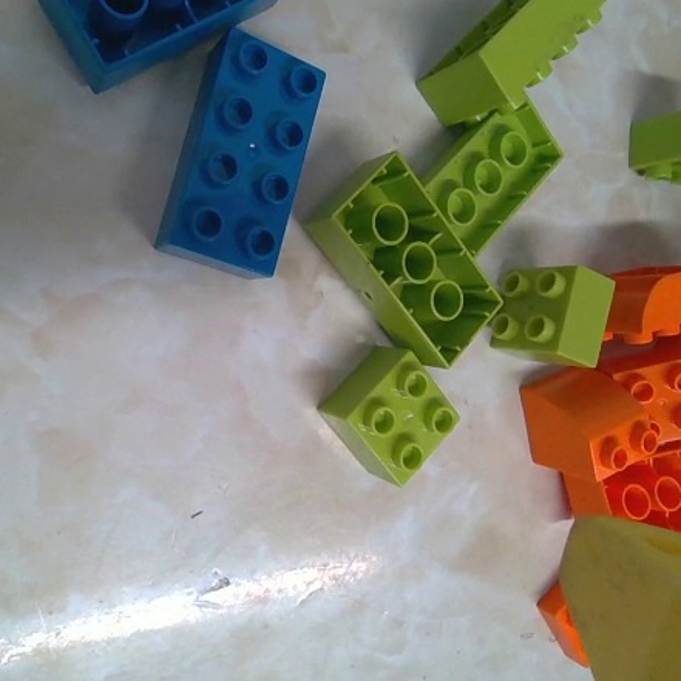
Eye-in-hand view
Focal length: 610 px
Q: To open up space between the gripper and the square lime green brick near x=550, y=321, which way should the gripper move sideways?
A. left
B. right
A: A
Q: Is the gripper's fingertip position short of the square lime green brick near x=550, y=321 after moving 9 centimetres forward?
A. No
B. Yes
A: B
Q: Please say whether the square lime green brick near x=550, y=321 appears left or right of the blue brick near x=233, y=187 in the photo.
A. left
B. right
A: B
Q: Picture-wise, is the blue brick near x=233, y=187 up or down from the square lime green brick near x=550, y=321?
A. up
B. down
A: A
